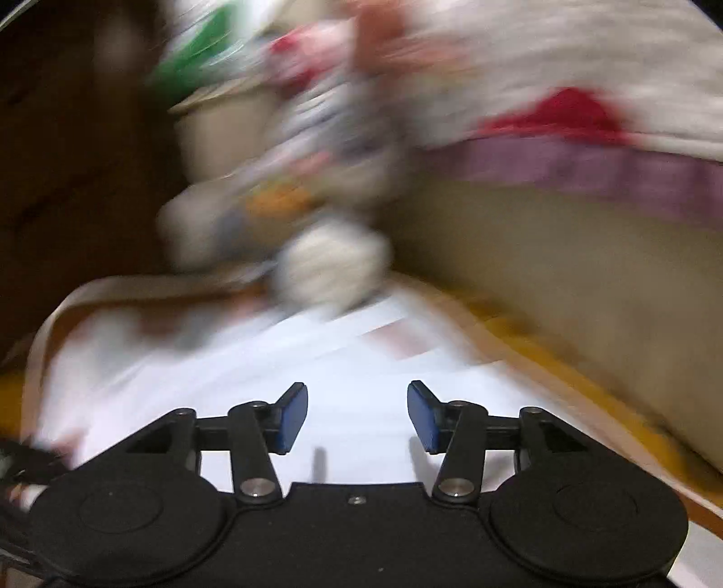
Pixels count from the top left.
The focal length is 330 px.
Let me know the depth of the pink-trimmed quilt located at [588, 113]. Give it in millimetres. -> About 185 mm.
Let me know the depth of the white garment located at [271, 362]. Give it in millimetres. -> About 351 mm.
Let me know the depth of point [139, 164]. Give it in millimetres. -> About 373 mm.
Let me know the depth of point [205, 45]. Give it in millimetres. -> About 436 mm.
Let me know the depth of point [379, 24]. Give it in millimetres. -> About 283 mm.
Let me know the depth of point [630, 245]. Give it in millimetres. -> About 204 mm.
